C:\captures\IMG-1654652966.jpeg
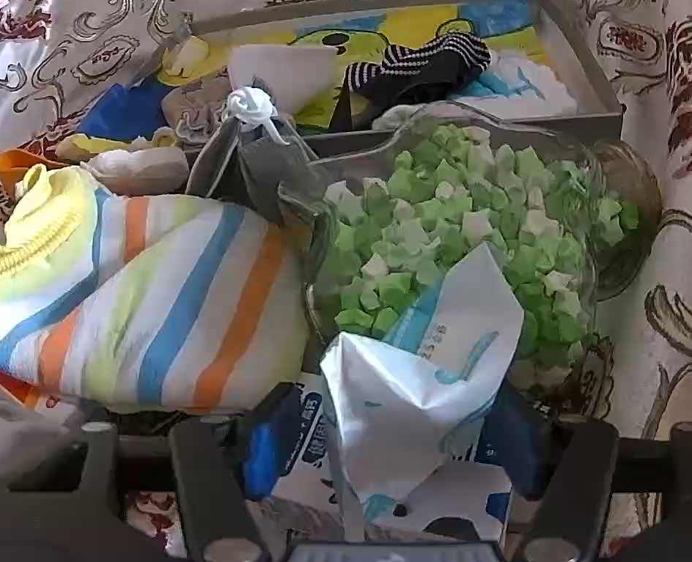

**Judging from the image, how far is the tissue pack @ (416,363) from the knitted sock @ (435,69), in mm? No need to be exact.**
225 mm

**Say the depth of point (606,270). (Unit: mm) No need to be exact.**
209 mm

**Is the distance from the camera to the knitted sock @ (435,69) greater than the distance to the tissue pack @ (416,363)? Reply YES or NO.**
YES

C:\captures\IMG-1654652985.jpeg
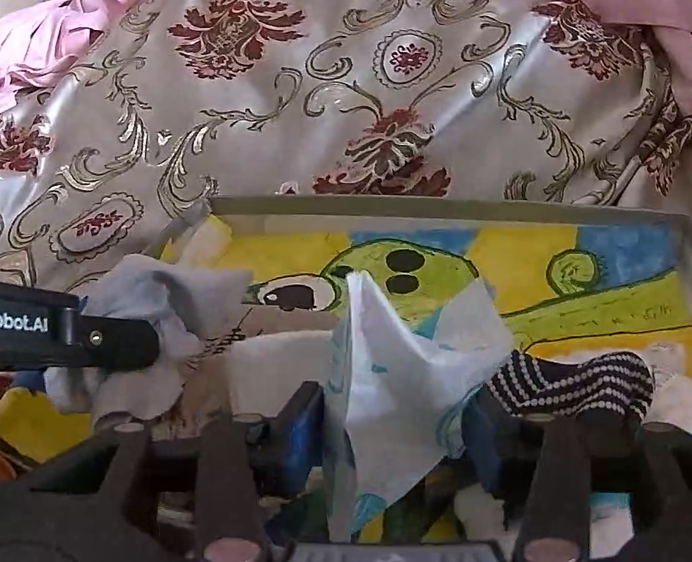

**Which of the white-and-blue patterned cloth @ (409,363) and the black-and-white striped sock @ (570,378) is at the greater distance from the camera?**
the black-and-white striped sock

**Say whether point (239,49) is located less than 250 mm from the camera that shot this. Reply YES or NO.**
NO

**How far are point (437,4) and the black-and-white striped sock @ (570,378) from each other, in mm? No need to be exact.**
448 mm

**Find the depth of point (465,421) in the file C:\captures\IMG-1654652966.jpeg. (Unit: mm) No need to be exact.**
121 mm

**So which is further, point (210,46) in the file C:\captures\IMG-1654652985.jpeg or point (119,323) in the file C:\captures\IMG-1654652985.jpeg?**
point (210,46) in the file C:\captures\IMG-1654652985.jpeg

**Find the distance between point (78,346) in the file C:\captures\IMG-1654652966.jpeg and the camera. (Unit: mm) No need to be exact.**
181 mm

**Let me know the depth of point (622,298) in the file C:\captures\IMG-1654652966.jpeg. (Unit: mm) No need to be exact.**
204 mm

